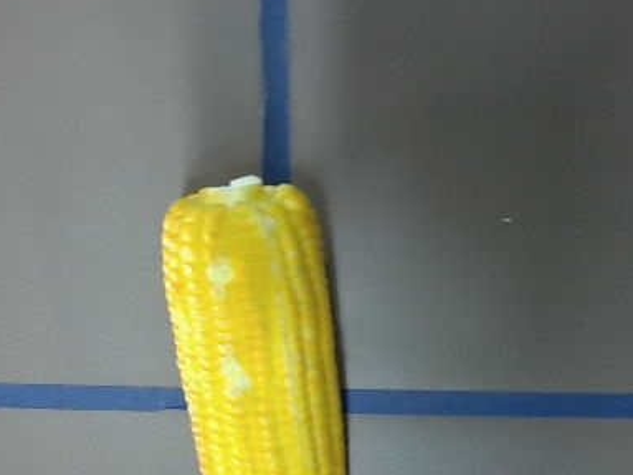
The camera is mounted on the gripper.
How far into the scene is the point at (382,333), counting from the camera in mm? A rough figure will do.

Looks like 283mm.

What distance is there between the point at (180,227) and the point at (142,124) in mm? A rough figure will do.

Estimated: 56mm.

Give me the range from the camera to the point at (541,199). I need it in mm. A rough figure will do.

270mm.

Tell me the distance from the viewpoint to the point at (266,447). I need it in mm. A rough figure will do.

The camera is 244mm from the point at (266,447).

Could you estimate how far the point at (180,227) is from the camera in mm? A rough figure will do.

Around 237mm.

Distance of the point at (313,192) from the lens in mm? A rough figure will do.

Somewhere near 275mm.

